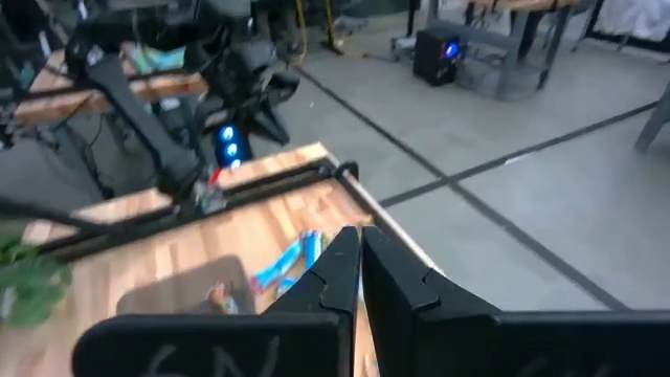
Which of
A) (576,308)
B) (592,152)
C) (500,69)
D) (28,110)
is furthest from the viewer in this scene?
(500,69)

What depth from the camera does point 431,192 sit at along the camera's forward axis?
7.208 ft

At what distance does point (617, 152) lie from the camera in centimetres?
246.8

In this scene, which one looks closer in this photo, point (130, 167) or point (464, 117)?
point (130, 167)

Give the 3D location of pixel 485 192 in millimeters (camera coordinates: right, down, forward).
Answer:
(976, 38, 2174)

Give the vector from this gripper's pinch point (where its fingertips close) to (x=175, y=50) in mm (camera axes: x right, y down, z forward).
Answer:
(-249, -224, 406)

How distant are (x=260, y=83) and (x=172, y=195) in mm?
378

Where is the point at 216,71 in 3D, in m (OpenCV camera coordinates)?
(-0.166, -0.164, 0.486)

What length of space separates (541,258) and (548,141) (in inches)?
50.87

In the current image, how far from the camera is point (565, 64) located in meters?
3.900

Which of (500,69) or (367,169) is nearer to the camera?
(367,169)

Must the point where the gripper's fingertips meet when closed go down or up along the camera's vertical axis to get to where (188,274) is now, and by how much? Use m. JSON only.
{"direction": "down", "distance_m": 0.132}

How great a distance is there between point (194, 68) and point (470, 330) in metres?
0.549

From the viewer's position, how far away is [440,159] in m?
2.488

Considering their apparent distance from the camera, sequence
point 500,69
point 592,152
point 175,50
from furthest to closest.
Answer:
1. point 500,69
2. point 592,152
3. point 175,50

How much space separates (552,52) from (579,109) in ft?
2.102

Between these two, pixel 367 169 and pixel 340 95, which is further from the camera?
pixel 340 95

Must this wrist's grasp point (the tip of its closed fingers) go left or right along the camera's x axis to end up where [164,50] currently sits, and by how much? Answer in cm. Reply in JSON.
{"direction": "left", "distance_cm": 26.4}

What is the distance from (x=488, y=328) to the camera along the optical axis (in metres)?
0.042

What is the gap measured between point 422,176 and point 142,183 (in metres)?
1.850

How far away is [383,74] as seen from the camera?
154.90 inches

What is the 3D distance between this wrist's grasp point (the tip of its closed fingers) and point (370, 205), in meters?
0.683

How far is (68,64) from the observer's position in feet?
2.009

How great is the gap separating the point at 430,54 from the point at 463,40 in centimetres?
32.9

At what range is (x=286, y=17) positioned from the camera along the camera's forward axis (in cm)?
471.4

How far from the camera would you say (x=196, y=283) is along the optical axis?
23.22 inches

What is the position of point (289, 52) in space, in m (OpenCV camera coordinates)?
(-0.610, -1.888, 4.824)
